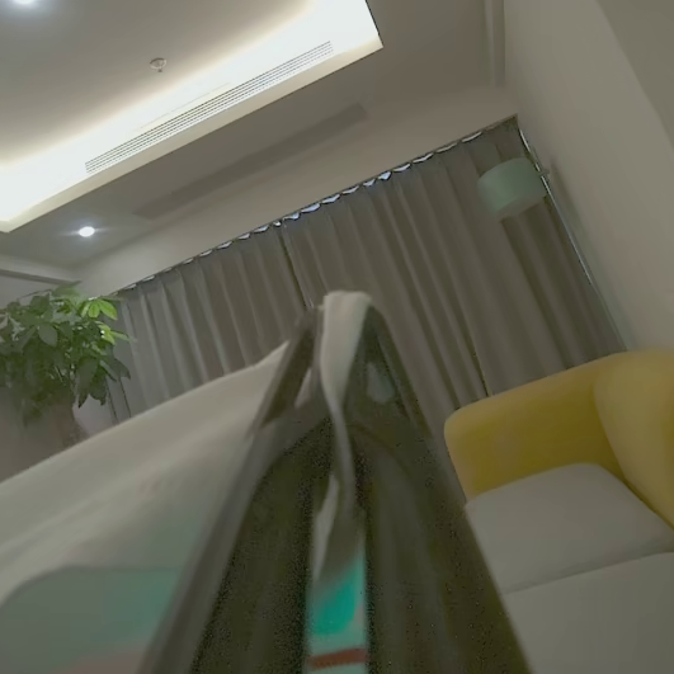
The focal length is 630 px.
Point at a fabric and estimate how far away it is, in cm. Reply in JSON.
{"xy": [590, 521], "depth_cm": 160.1}
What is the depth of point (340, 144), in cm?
371.4
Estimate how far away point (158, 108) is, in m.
3.130
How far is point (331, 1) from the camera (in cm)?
274.3
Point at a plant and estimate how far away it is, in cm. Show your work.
Pixel: (48, 359)
Edge pixels: (26, 296), (55, 404)
Span in pixels = √((55 − 26)² + (404 − 296)²) = 112 px
Physical span ≈ 58.4 cm
Distance = focal length × physical span / span in pixels = 630 × 58.4 / 112 = 328.5 cm
